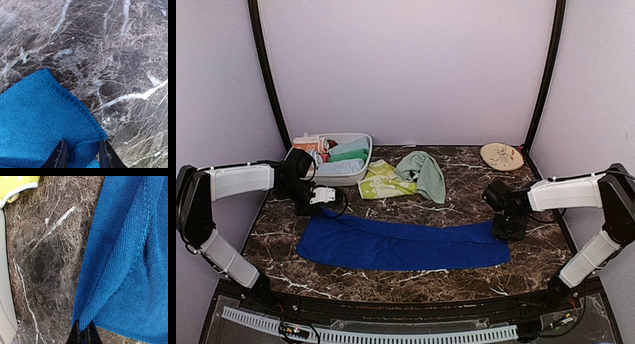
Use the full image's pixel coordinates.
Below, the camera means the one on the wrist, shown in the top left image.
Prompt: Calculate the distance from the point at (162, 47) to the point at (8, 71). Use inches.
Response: Best guess: 6 inches.

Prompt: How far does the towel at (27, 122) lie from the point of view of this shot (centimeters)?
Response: I'd estimate 9 centimeters.

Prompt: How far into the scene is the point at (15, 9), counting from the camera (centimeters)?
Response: About 8 centimeters.

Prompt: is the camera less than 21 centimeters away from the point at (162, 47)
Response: Yep

